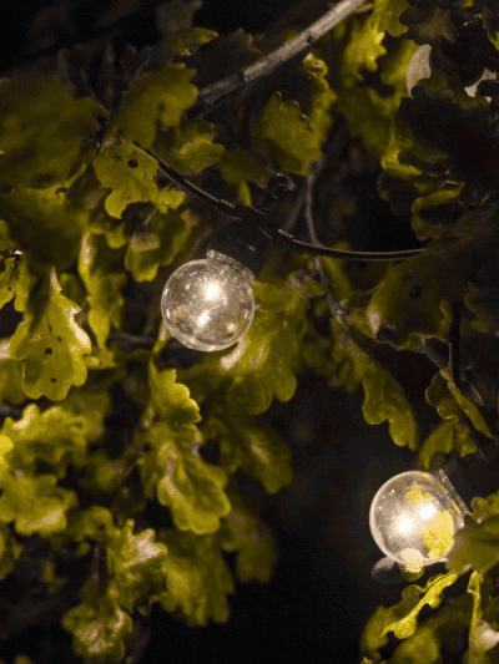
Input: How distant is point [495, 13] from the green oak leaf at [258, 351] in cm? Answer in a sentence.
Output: The estimated distance from point [495, 13] to the green oak leaf at [258, 351] is 20.6 cm.
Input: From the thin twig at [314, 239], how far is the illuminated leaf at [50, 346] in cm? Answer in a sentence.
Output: The distance of the thin twig at [314, 239] from the illuminated leaf at [50, 346] is about 17.9 cm.
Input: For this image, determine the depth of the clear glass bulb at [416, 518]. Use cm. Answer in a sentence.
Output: From the look of it, the clear glass bulb at [416, 518] is 38.8 cm from the camera.
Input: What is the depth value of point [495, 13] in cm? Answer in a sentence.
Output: The depth of point [495, 13] is 29.6 cm.
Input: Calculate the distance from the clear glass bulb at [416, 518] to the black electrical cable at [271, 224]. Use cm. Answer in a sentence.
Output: The clear glass bulb at [416, 518] and the black electrical cable at [271, 224] sit about 18.3 cm from each other.
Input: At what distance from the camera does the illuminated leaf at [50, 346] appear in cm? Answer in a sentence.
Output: The distance from the camera to the illuminated leaf at [50, 346] comes out to 33.4 cm.
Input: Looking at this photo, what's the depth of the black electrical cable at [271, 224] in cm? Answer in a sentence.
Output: The black electrical cable at [271, 224] lies at roughly 34.1 cm from the camera.
